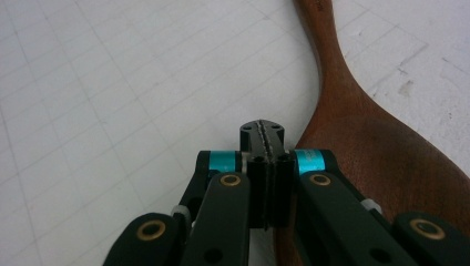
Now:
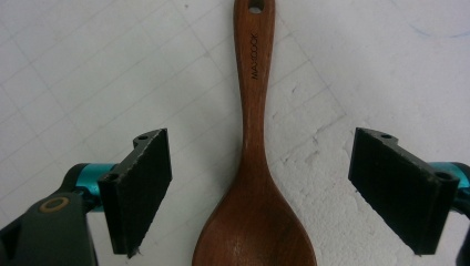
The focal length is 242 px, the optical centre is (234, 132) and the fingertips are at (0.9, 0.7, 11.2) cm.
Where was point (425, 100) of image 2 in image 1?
out of view
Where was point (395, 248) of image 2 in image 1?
out of view
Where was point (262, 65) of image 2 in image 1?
[326, 2]
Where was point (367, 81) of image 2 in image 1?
[438, 16]
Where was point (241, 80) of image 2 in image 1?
[306, 18]
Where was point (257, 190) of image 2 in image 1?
[353, 104]
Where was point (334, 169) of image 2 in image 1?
[441, 97]
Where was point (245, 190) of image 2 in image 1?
[337, 106]
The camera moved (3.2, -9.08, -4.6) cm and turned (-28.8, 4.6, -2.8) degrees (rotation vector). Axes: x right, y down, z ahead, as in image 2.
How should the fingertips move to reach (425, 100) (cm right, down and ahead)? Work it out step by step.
Match in image 1: out of view, so can't triangulate
Estimated depth ≈ 14.4 cm
Right of the camera ≈ 11.5 cm
Down from the camera ≈ -2.0 cm
From the fingertips = (right, down, depth) - fingertips = (11.5, -2.0, 14.4) - (0.9, 0.7, 11.2) = (10.6, -2.7, 3.2) cm
Between the fingers? no
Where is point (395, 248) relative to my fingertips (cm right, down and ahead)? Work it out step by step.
Match in image 1: out of view, so can't triangulate
Estimated depth ≈ 14.9 cm
Right of the camera = (x - centre x) · depth / focal length = (395 - 234) · 14.9 / 242 = 9.9 cm
Down from the camera = (y - centre y) · depth / focal length = (248 - 132) · 14.9 / 242 = 7.1 cm
From the fingertips = (right, down, depth) - fingertips = (9.9, 7.1, 14.9) - (0.9, 0.7, 11.2) = (9.0, 6.4, 3.7) cm
Between the fingers? no
